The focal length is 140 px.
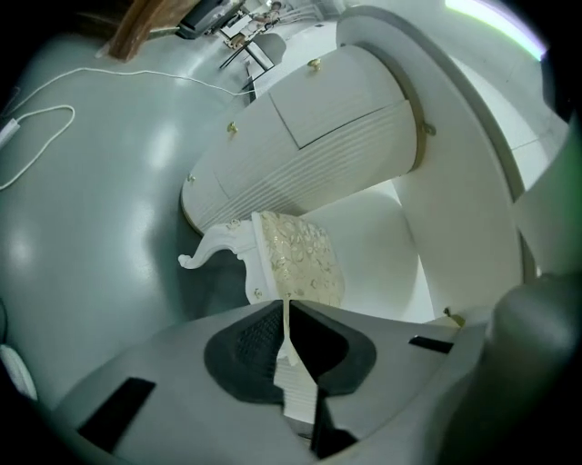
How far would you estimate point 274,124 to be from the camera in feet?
0.749

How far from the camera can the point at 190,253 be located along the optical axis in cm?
42.9

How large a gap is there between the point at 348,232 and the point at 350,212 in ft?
0.320

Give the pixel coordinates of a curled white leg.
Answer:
(210, 249)

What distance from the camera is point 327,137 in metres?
0.211

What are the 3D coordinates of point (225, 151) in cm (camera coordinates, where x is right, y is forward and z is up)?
(-15.9, 29.0, 19.8)

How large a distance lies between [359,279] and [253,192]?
0.577 m

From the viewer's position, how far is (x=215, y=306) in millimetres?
425

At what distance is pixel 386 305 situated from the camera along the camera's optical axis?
0.484m

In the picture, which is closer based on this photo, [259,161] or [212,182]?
[259,161]

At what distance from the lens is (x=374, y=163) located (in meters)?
0.234

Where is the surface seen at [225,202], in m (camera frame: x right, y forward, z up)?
(-0.178, 0.353, 0.079)

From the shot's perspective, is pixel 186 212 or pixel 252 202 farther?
pixel 186 212

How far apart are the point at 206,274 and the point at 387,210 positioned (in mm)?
789

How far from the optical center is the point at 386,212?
535 mm

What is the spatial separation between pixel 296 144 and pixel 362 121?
124mm

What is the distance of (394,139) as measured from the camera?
186 mm

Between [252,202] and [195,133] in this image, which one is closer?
[252,202]
